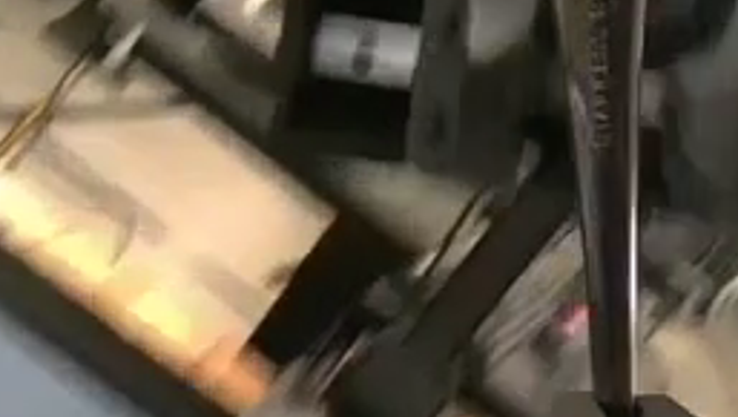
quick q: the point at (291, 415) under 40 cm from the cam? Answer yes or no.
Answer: no
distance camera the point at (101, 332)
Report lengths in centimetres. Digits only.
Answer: 77.4
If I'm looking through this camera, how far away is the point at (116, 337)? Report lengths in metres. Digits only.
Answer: 0.777
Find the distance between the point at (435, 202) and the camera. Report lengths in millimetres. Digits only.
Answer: 1148
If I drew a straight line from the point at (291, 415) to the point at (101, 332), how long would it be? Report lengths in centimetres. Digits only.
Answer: 16.6
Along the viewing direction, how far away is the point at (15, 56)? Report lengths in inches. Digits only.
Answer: 147.7
